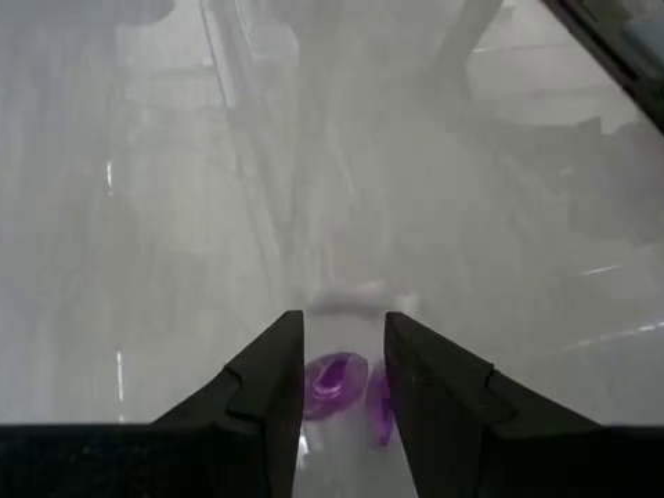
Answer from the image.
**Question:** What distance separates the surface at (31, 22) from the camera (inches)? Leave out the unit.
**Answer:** 7.2

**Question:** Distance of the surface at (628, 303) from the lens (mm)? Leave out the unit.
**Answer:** 152

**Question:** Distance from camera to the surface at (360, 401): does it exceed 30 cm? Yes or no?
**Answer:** no

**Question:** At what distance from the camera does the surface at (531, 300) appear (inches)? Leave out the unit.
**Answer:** 5.8

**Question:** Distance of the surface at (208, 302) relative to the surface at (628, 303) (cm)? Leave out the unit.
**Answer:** 13.6

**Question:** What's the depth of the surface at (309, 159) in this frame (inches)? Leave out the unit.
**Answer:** 6.5

